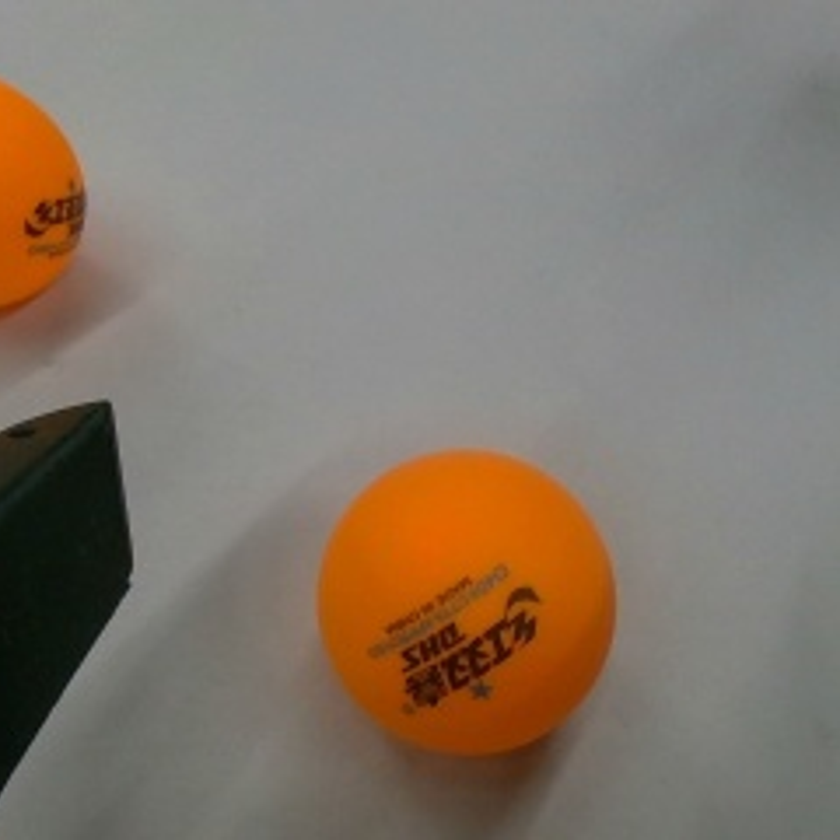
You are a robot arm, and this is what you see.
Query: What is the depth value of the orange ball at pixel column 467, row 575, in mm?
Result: 86 mm
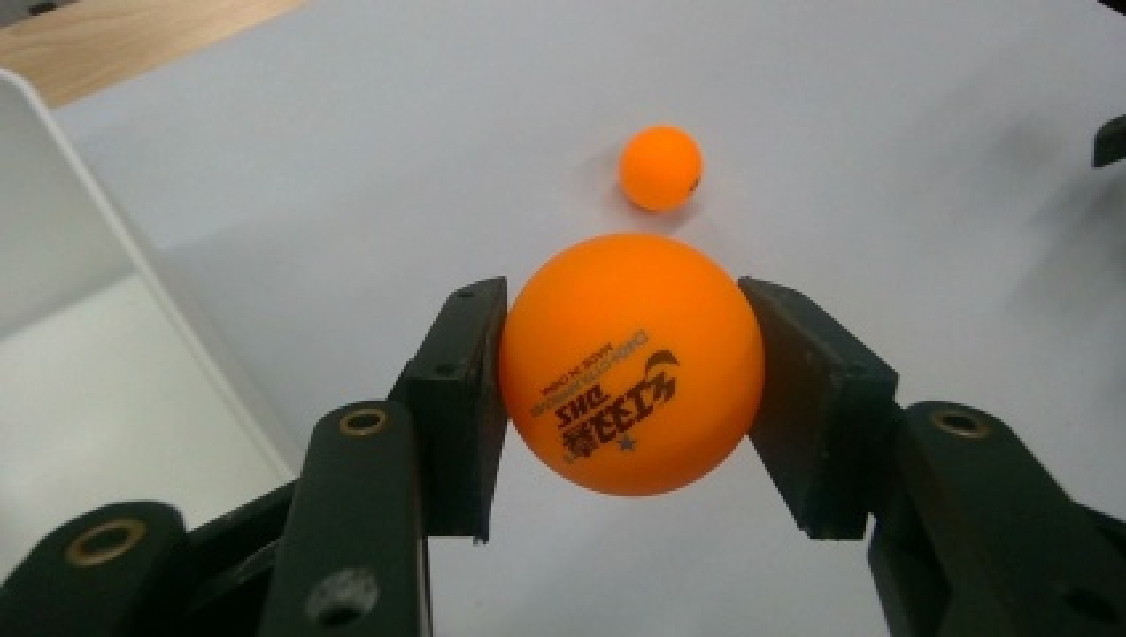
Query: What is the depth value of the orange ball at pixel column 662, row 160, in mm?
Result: 266 mm
